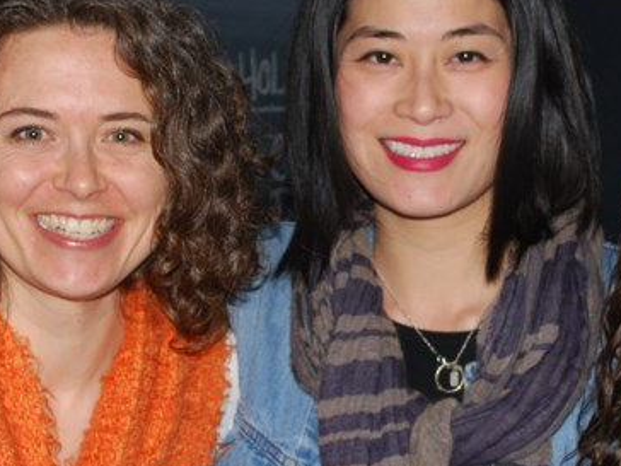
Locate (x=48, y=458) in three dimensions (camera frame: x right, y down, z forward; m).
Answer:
(-0.32, 0.28, 1.91)

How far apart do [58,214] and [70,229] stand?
0.02 metres

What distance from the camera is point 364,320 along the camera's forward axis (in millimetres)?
2016

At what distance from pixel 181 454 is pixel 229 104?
0.46 meters

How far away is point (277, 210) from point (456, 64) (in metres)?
0.39

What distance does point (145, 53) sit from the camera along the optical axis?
1.88 metres

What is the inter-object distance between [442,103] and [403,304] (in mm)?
303

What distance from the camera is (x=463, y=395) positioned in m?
1.99

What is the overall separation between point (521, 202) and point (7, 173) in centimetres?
66

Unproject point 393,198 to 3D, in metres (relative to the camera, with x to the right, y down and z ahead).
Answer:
(0.11, -0.04, 1.98)

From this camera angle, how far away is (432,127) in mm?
1934

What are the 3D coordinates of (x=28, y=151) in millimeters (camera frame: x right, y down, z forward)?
(-334, -97, 1845)

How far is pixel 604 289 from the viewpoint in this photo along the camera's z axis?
2.06 m

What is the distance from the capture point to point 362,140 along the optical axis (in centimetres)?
199

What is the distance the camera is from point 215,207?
1983 millimetres

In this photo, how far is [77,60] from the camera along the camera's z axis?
186cm

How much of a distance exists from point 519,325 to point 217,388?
0.43 m

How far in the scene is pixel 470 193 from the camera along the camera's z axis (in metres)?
1.98
